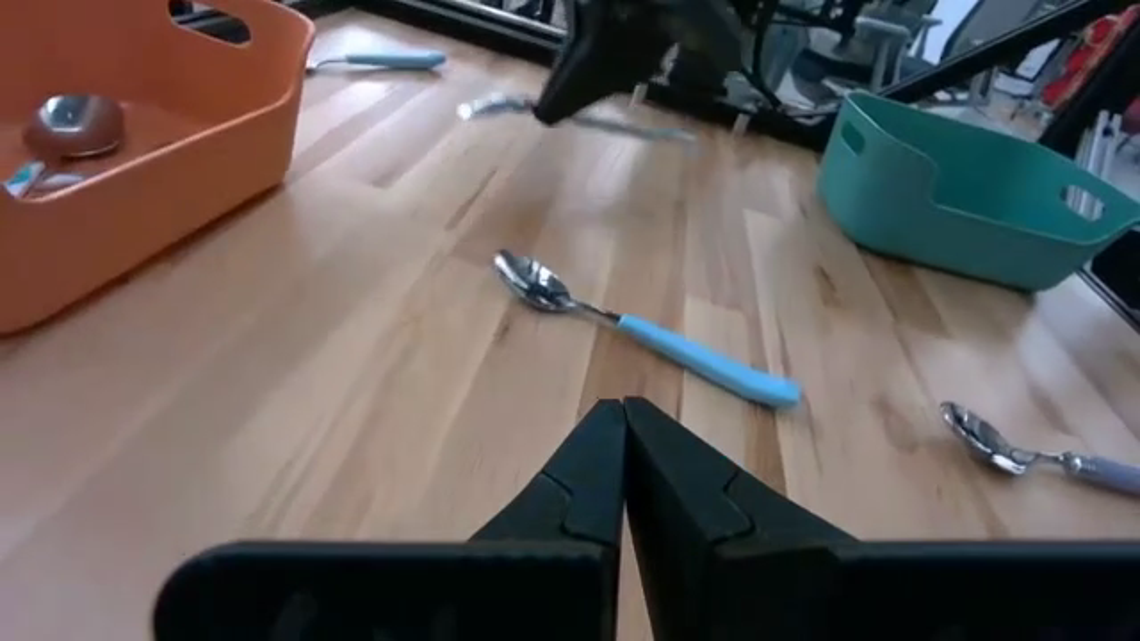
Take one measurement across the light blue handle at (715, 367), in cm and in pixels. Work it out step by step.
True span: about 8.7 cm
Edges: (618, 326), (797, 402)
Span in the image = sqrt((797 - 618)^2 + (402 - 326)^2) = 194 px
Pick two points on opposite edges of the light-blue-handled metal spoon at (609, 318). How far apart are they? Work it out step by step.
True span: about 15.3 cm
Edges: (493, 264), (793, 405)
Span in the image = sqrt((793 - 493)^2 + (405 - 264)^2) = 331 px
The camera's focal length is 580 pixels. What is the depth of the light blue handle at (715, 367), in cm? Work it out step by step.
Distance from the camera = focal length * true span / span in the image = 580 * 8.7 / 194 = 26.0 cm
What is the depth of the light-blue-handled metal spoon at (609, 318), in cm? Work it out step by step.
Distance from the camera = focal length * true span / span in the image = 580 * 15.3 / 331 = 26.8 cm
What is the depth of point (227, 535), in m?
0.161
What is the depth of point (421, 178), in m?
0.349
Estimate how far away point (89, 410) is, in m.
0.180
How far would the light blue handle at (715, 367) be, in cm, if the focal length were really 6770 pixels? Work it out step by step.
Distance from the camera = focal length * true span / span in the image = 6770 * 8.7 / 194 = 303.6 cm
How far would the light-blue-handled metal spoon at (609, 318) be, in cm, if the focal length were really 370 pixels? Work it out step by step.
Distance from the camera = focal length * true span / span in the image = 370 * 15.3 / 331 = 17.1 cm
